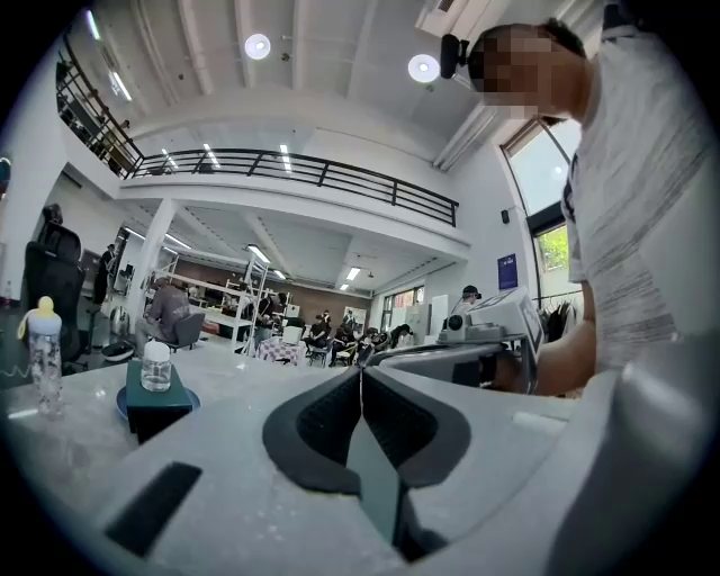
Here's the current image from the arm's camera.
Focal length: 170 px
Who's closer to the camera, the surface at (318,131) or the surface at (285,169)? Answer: That's the surface at (285,169).
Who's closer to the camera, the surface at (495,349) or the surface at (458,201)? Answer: That's the surface at (495,349).
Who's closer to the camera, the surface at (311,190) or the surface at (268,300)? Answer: That's the surface at (311,190).
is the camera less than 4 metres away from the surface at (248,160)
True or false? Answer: true
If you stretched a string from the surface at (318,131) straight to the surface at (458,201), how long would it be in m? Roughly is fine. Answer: Around 3.4 metres.
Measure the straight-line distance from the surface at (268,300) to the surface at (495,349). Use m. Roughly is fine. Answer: Approximately 3.4 metres.
